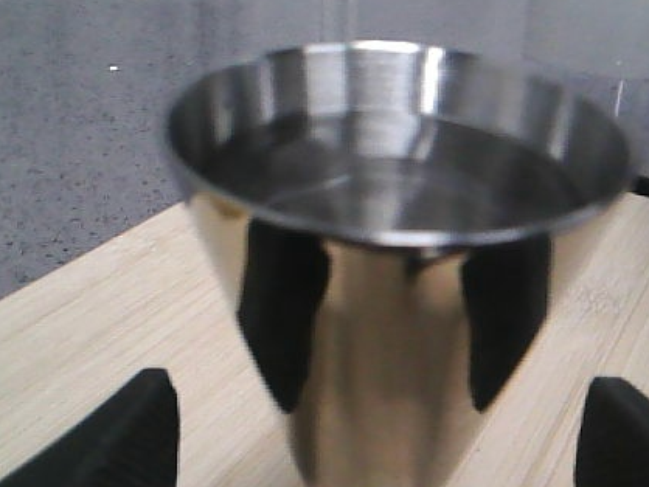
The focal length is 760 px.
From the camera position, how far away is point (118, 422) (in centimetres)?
9.7

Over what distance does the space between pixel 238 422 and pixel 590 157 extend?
0.139 metres

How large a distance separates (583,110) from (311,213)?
0.113ft

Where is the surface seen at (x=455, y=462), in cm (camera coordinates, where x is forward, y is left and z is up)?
(9.5, -1.6, -2.7)

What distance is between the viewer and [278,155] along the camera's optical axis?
0.094 metres

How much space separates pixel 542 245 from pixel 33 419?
0.171 m

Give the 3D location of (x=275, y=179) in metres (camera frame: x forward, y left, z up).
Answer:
(0.092, 0.006, 0.008)

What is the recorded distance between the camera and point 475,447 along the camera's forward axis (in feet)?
0.640

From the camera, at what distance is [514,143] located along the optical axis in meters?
0.097

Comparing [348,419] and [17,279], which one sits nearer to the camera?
[348,419]

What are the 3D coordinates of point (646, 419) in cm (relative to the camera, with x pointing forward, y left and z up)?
(9.7, -4.1, -2.3)

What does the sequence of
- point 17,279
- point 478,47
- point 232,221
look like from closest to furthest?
point 232,221 → point 17,279 → point 478,47

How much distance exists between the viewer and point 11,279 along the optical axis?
282 millimetres

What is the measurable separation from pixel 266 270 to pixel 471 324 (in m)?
0.019

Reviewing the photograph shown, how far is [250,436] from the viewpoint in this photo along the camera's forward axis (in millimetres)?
198

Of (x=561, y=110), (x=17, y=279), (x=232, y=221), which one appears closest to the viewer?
(x=232, y=221)

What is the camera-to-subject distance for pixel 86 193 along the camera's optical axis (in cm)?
33.6

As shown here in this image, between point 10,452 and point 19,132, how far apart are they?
0.228 m

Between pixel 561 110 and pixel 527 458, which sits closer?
pixel 561 110

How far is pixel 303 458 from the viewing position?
0.093 meters

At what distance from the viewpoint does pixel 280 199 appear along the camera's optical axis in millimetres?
90
